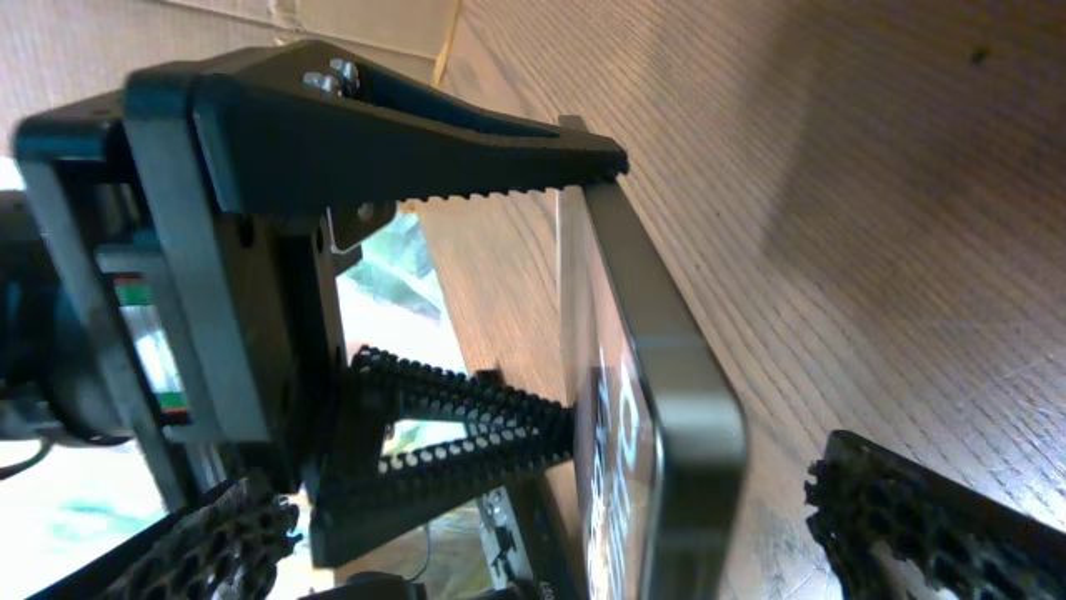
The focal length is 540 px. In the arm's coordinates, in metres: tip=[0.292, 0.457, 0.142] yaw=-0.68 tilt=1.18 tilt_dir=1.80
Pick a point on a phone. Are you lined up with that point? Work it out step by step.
Phone: pixel (660, 444)
Going straight down, the gripper lands at: (964, 457)
Error right in the picture ~ 0.051 m (as if seen from straight overhead; perspective puts the point's pixel left of the landing spot)
Error up in the picture ~ 0.014 m
Picture right, in the arm's axes = (cos(yaw), sin(yaw)) = (cos(-0.68), sin(-0.68)) = (0.778, -0.629)
Picture up, in the arm's axes = (-sin(yaw), cos(yaw)) = (0.629, 0.778)
Move = error right * picture right + error up * picture up = 0.051 * (0.778, -0.629) + 0.014 * (0.629, 0.778) = (0.048, -0.021) m
Goal = tip + move = (0.292, 0.457) + (0.048, -0.021) = (0.340, 0.436) m
Length of the move = sqrt(0.048**2 + (-0.021)**2) = 0.052 m
Lined up (within 0.02 m)? 0.052 >= 0.02, so no
